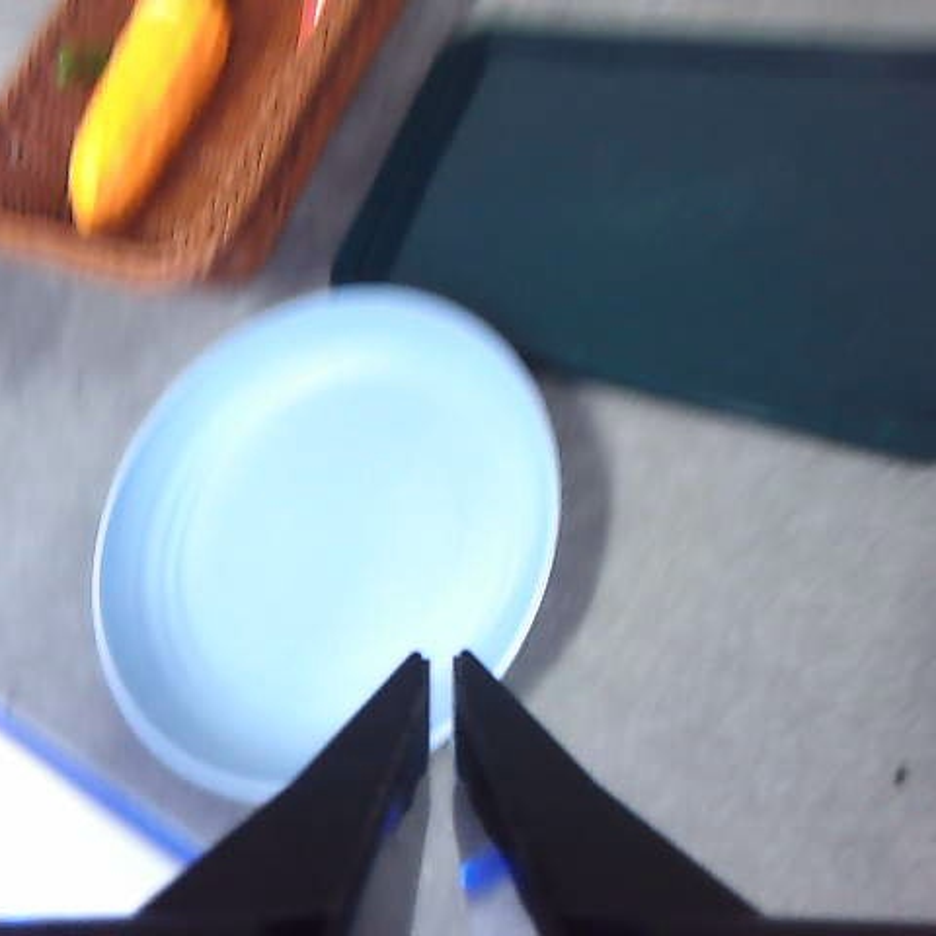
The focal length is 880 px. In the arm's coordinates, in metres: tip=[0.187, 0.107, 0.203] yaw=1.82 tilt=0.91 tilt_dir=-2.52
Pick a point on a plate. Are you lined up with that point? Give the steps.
Plate: at (326, 529)
Where the gripper would land, going straight down: (682, 797)
Error right in the image ~ -0.127 m
Error up in the image ~ 0.105 m
Image right, in the arm's axes = (cos(yaw), sin(yaw)) = (cos(1.82), sin(1.82)) = (-0.247, 0.969)
Image up, in the arm's axes = (-sin(yaw), cos(yaw)) = (-0.969, -0.247)
Move = error right * image right + error up * image up = -0.127 * (-0.247, 0.969) + 0.105 * (-0.969, -0.247) = (-0.070, -0.149) m
Goal = tip + move = (0.187, 0.107) + (-0.070, -0.149) = (0.117, -0.042) m
Distance to move = sqrt((-0.070)**2 + (-0.149)**2) = 0.165 m
Lined up (within 0.02 m)? 0.165 >= 0.02, so no
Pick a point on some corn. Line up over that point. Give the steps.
Corn: at (151, 108)
Where the gripper would land, going straight down: (682, 797)
Error right in the image ~ -0.214 m
Error up in the image ~ 0.327 m
Image right, in the arm's axes = (cos(yaw), sin(yaw)) = (cos(1.82), sin(1.82)) = (-0.247, 0.969)
Image up, in the arm's axes = (-sin(yaw), cos(yaw)) = (-0.969, -0.247)
Move = error right * image right + error up * image up = -0.214 * (-0.247, 0.969) + 0.327 * (-0.969, -0.247) = (-0.264, -0.288) m
Goal = tip + move = (0.187, 0.107) + (-0.264, -0.288) = (-0.077, -0.181) m
Distance to move = sqrt((-0.264)**2 + (-0.288)**2) = 0.391 m
Lined up before moving (within 0.02 m)? 0.391 >= 0.02, so no
